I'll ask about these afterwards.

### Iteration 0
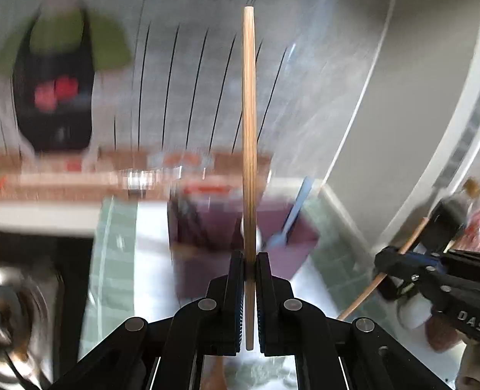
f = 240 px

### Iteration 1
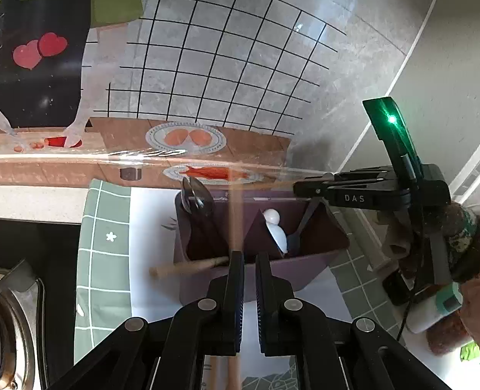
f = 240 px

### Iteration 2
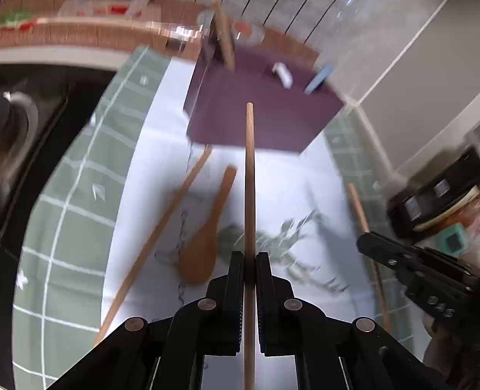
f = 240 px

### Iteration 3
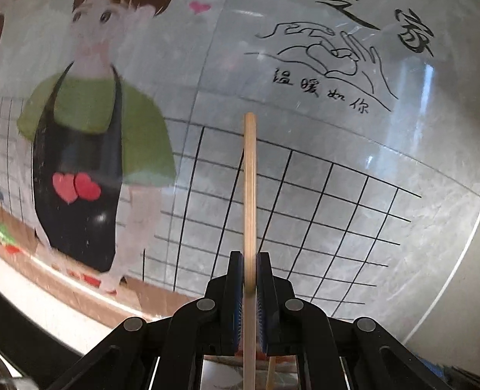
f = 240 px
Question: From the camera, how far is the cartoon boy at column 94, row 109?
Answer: around 0.204 metres

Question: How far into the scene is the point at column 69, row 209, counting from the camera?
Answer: around 0.240 metres

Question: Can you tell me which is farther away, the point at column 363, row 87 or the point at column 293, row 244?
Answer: the point at column 293, row 244

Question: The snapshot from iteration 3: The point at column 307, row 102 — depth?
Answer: around 0.191 metres

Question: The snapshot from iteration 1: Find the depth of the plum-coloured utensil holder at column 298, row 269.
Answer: around 0.243 metres

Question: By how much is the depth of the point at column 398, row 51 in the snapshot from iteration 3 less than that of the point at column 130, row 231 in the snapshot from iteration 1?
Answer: 0.125 metres

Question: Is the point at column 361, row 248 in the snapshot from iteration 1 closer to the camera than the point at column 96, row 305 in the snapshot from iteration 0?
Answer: no

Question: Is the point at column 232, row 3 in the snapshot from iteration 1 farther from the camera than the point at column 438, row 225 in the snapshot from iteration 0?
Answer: no

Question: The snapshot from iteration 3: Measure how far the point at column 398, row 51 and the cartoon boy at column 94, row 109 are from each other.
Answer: around 0.322 metres

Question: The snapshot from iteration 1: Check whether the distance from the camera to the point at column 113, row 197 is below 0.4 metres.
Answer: yes

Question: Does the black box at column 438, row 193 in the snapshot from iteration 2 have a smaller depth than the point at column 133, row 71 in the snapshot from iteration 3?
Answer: no

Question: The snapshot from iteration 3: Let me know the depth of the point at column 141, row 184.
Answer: around 0.224 metres

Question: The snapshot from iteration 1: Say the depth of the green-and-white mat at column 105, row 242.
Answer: around 0.257 metres

